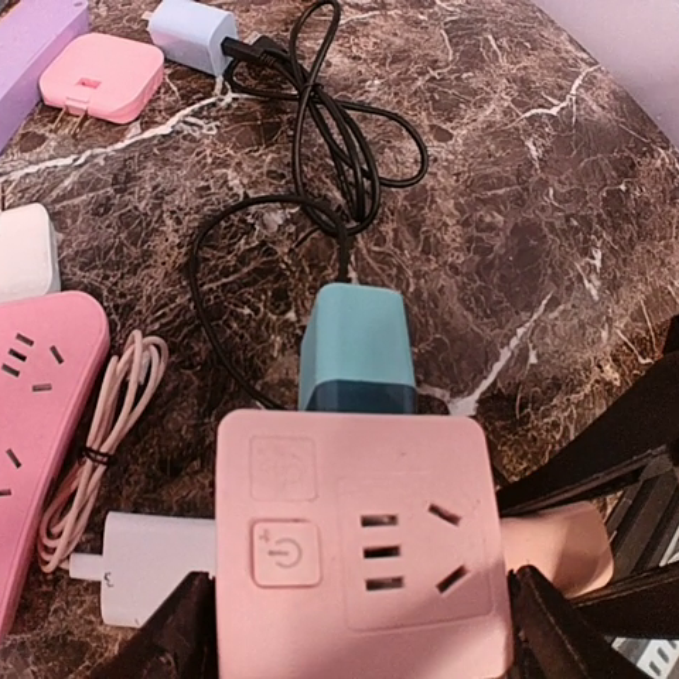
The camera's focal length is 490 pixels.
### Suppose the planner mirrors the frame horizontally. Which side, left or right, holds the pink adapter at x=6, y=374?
Right.

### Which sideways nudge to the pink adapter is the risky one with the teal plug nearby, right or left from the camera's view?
Right.

